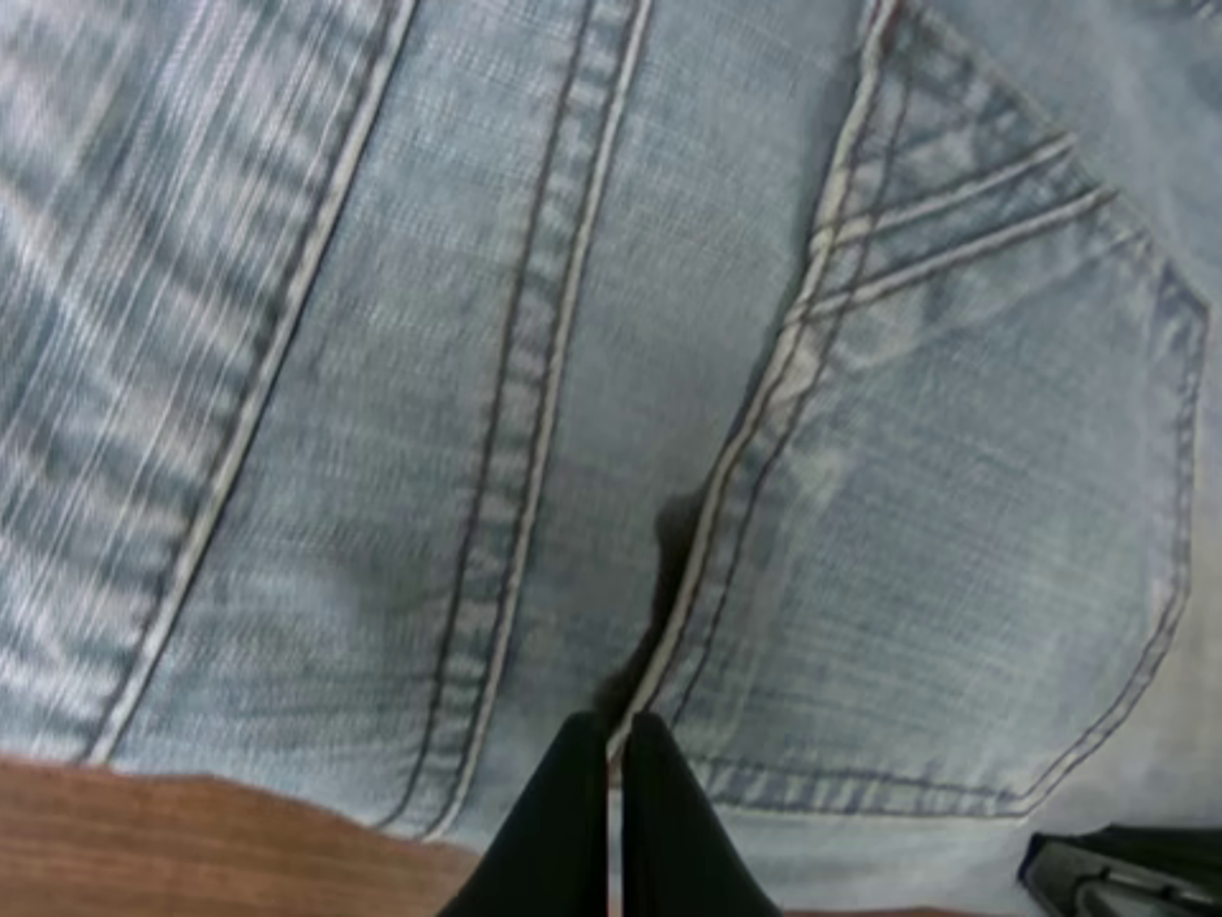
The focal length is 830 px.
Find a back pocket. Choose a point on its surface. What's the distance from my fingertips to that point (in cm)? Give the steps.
Where the fingertips would meet: pixel (615, 753), depth: about 9.5 cm
Back pocket: pixel (930, 610), depth: about 15.9 cm
Ahead = object depth - fingertip depth = 15.9 - 9.5 = 6.4 cm
Right of the fingertips: about 6.0 cm
Down from the fingertips: about -0.5 cm
Total distance = sqrt(ahead^2 + right^2 + down^2) = sqrt(6.4^2 + 6.0^2 + (-0.5)^2) = 8.8 cm
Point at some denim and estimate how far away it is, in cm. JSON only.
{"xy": [777, 370], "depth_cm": 12.8}
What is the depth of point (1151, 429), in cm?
17.7
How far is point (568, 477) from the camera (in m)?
0.119
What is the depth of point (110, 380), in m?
0.088
